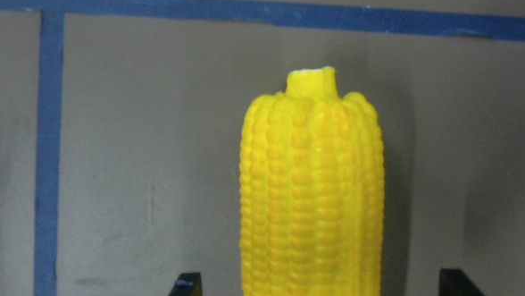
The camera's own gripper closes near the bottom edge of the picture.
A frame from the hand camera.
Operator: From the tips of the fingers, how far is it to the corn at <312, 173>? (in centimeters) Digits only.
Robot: 5.5
